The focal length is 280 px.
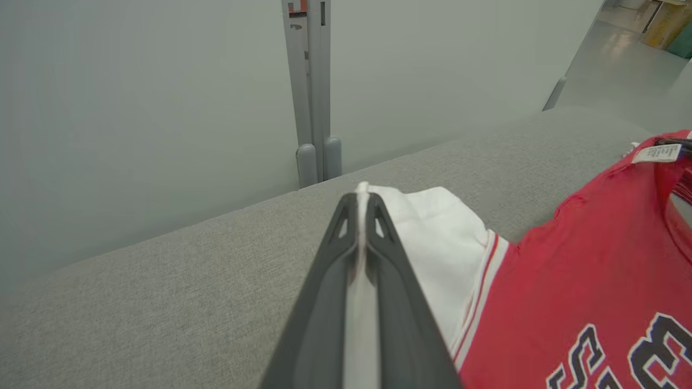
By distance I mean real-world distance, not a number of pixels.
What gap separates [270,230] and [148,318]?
0.117 m

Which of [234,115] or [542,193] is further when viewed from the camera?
[234,115]

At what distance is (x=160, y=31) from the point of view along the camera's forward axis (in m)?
0.355

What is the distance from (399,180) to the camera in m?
0.336

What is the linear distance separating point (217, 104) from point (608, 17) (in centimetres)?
452.1

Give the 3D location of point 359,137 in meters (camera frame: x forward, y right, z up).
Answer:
(0.658, 0.035, 0.139)

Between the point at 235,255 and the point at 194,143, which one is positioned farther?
the point at 194,143

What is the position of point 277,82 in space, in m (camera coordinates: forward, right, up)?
(0.477, -0.117, 0.196)

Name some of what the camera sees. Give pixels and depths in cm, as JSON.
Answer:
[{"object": "grey post", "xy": [316, 75], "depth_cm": 50.7}]

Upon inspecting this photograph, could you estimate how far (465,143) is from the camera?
0.409 meters

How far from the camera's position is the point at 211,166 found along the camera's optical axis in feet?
1.684

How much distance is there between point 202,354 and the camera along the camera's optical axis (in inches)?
7.64

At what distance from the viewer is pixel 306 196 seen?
32.5cm

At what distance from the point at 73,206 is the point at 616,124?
0.943m

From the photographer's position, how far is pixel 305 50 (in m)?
0.470

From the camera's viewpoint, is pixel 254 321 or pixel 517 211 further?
pixel 517 211

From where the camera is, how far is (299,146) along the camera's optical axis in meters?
0.584

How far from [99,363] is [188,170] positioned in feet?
1.195
